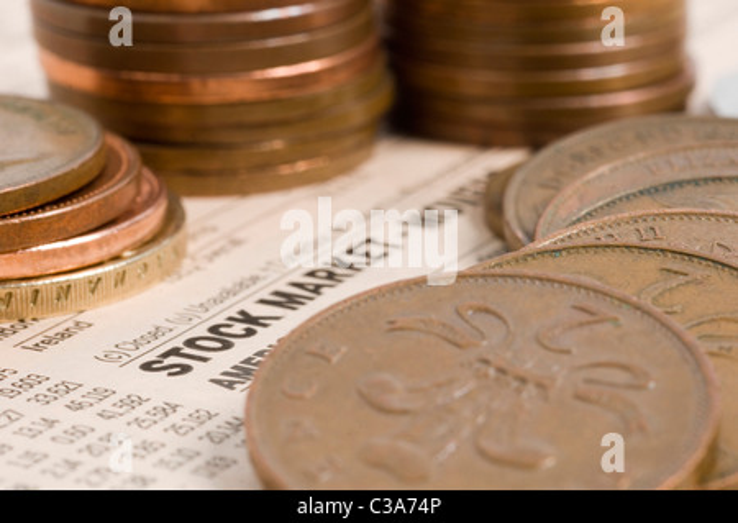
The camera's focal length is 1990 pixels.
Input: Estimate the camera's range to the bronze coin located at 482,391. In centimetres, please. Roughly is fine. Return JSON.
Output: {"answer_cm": 11}
